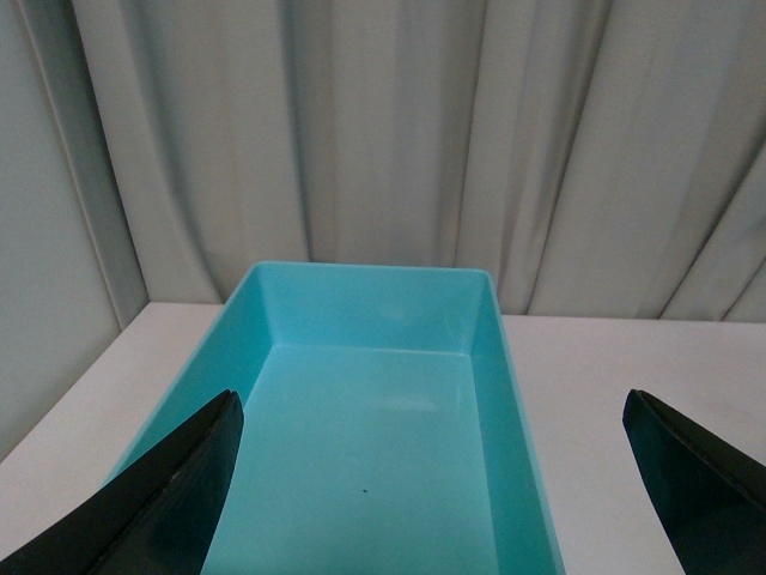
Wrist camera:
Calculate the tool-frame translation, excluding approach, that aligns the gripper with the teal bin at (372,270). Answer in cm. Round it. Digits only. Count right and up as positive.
(-2, -15)
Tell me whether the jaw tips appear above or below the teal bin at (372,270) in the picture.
below
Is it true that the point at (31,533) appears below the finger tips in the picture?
yes
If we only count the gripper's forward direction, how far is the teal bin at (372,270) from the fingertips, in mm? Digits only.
346
